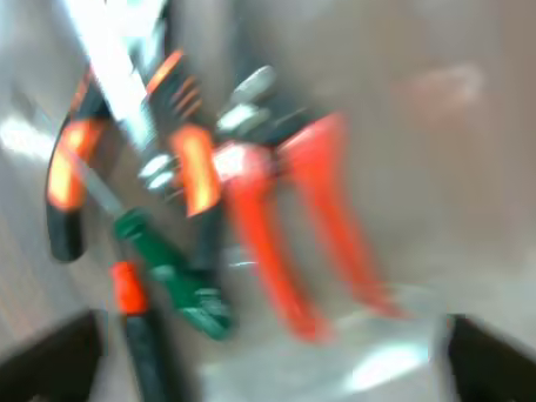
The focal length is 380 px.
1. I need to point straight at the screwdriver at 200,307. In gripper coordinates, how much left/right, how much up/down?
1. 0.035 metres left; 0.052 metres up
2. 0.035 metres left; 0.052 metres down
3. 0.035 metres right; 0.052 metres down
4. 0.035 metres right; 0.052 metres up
2.
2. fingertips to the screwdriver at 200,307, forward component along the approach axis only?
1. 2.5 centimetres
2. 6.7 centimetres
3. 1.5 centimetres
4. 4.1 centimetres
2.
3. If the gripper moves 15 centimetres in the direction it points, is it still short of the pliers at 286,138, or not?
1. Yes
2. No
2.
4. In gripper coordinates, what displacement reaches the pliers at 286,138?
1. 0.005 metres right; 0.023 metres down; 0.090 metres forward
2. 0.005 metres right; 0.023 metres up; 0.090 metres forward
2.
